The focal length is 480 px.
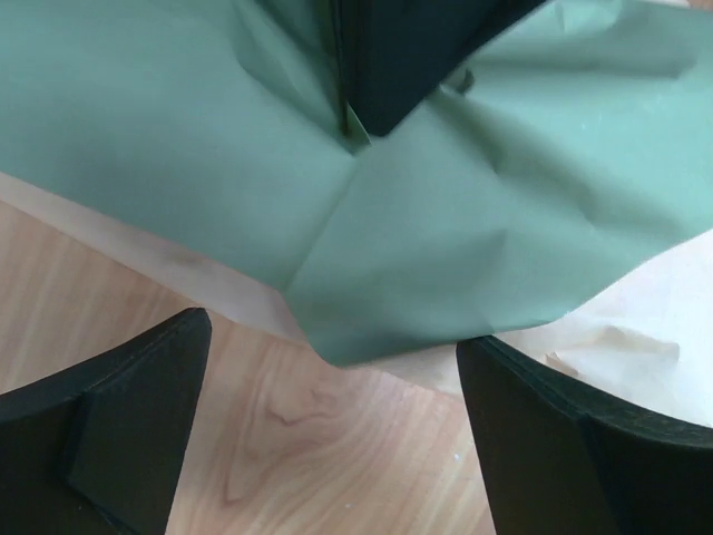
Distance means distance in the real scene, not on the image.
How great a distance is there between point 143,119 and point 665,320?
20.8 cm

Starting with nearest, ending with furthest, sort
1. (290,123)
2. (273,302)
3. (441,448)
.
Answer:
(290,123)
(273,302)
(441,448)

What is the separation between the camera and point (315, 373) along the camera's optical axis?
7.35 inches

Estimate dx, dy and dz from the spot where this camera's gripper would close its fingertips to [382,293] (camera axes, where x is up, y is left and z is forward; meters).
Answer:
(0.013, -0.016, -0.016)

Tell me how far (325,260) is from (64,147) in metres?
0.065

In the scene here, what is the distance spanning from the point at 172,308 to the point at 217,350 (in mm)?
23

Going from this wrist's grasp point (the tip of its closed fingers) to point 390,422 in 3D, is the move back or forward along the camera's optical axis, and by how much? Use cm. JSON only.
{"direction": "forward", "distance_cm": 4.6}

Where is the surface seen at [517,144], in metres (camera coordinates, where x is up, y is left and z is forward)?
(0.031, -0.041, 0.125)

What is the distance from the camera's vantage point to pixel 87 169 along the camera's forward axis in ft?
0.278

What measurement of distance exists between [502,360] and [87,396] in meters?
0.089

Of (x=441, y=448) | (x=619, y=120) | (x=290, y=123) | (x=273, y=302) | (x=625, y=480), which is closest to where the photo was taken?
(x=625, y=480)

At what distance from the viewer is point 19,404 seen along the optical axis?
0.252 ft

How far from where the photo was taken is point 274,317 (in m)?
0.180

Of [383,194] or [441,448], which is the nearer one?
[383,194]

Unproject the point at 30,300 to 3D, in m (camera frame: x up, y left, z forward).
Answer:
(-0.012, 0.117, 0.165)

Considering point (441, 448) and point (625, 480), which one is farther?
point (441, 448)

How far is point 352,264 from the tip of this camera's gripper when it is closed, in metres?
0.030

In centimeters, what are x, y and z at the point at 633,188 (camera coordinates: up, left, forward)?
(2.0, -7.1, 12.8)

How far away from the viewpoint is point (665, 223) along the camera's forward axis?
131 millimetres

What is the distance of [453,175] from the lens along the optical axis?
0.130 m

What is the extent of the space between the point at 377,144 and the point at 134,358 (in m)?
0.079

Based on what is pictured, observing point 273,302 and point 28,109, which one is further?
point 273,302

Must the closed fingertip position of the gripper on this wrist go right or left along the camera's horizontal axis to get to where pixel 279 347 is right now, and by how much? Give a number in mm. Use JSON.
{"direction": "left", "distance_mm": 21}

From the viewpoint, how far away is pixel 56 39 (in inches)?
3.32

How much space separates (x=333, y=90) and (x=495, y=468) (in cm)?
10.0

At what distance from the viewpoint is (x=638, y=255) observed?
0.440 feet

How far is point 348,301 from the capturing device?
0.432 ft
